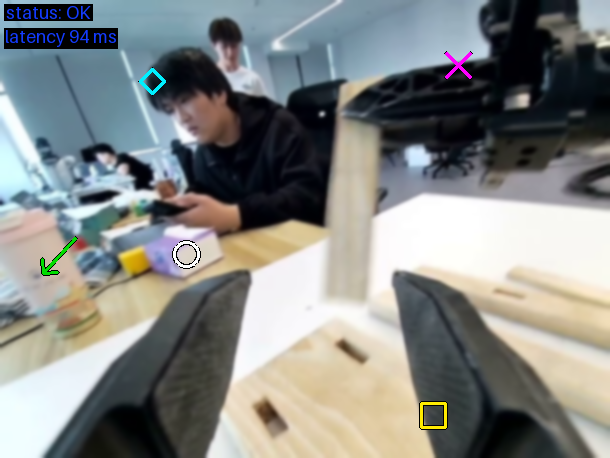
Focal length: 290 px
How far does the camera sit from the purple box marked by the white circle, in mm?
About 550 mm.
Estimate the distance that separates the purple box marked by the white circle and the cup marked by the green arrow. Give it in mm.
I get 203 mm.
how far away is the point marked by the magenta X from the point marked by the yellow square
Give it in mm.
About 167 mm, straight-line.
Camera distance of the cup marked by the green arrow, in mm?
It's about 394 mm away.
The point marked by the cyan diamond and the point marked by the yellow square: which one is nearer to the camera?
The point marked by the yellow square is nearer.
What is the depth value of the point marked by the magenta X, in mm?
The depth is 152 mm.
